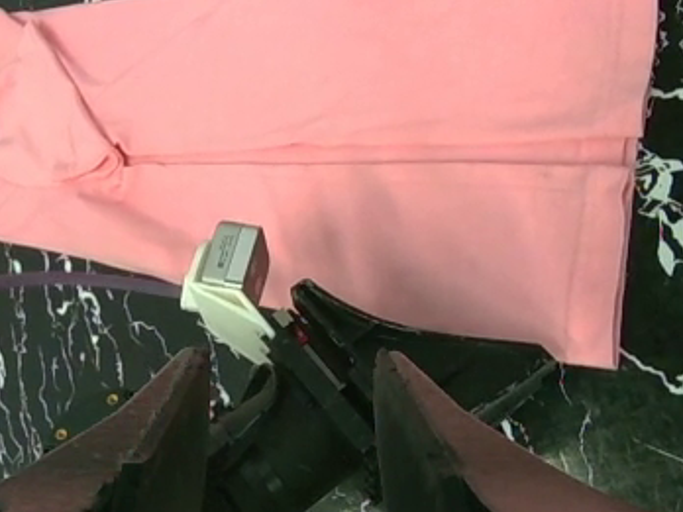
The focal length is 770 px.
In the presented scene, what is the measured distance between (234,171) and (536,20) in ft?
0.71

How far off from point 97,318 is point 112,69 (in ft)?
0.65

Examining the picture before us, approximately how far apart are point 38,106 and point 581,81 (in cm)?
45.8

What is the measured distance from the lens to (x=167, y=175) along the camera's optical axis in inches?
21.66

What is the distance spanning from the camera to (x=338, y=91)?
472 millimetres

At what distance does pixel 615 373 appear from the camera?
0.37 m

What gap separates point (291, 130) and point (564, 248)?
0.19m

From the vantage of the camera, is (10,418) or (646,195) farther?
(10,418)

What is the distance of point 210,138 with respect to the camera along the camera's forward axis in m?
0.53

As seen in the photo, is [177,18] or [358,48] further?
[177,18]

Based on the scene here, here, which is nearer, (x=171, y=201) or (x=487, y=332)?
(x=487, y=332)

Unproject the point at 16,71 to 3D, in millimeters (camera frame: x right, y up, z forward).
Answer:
(-289, 164, 669)

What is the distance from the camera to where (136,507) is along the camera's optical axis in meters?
0.08

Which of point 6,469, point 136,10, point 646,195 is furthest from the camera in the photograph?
point 6,469

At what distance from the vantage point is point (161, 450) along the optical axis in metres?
0.10

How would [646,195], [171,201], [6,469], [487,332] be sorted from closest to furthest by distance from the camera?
[646,195], [487,332], [171,201], [6,469]

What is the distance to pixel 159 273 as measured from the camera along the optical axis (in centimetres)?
54.8

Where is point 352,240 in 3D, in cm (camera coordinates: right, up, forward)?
(0.6, 0.9, 45.7)

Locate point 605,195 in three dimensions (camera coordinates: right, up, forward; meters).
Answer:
(0.124, 0.029, 0.370)

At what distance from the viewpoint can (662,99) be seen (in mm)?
368

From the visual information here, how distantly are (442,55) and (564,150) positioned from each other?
92mm

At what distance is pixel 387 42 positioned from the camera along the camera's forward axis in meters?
0.46

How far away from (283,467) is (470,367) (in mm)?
96
